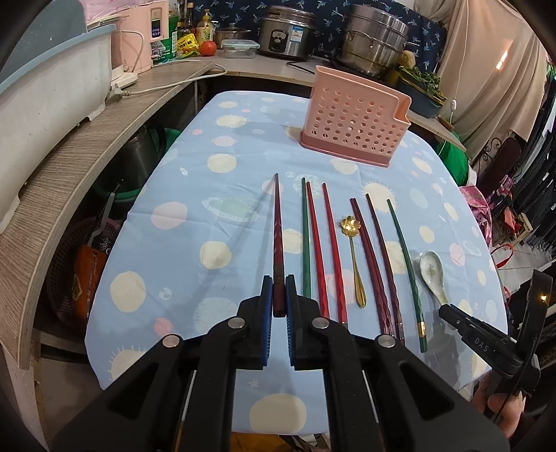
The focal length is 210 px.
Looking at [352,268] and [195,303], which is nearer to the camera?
[195,303]

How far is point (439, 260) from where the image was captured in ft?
0.79

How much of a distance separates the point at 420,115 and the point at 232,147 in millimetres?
837

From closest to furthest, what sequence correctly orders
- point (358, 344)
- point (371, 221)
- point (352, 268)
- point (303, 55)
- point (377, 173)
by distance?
point (358, 344) → point (352, 268) → point (371, 221) → point (377, 173) → point (303, 55)

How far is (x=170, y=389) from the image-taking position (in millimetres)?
42

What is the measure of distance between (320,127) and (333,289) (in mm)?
264

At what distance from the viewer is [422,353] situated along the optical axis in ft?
0.60

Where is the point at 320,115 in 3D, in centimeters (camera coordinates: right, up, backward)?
(7.0, 18.3, -31.7)

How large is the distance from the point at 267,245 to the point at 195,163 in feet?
0.58

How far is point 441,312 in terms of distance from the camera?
0.20 meters

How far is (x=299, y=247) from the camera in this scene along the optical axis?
247mm

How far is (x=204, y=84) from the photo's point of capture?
637mm

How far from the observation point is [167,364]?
4.9cm

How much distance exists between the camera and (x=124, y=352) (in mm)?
142

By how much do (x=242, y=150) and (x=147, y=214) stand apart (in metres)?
0.18

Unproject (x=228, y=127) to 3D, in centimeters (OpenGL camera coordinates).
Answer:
(-9.8, 19.3, -37.9)

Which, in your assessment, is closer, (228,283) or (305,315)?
(305,315)
